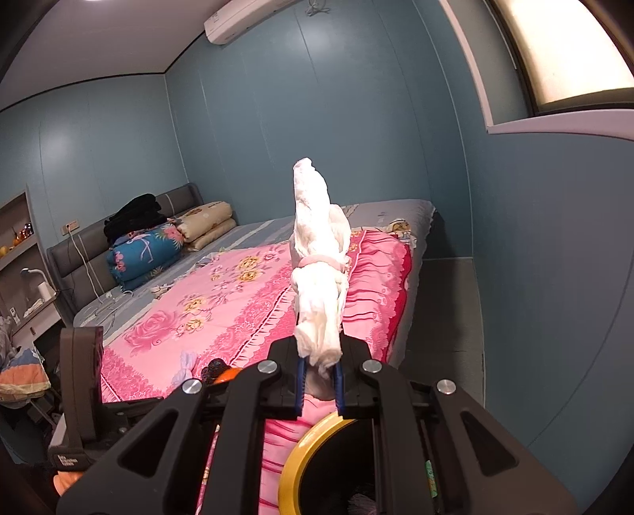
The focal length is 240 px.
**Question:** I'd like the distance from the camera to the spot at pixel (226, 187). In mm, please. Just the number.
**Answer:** 2276

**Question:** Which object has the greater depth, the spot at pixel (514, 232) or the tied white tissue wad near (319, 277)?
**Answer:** spot at pixel (514, 232)

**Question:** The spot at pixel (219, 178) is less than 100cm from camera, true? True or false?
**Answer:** False

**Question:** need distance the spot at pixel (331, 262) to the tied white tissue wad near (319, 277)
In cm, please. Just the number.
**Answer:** 1.0

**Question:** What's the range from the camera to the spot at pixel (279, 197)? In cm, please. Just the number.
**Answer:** 204.4

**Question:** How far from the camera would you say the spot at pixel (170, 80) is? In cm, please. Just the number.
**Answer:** 196.1

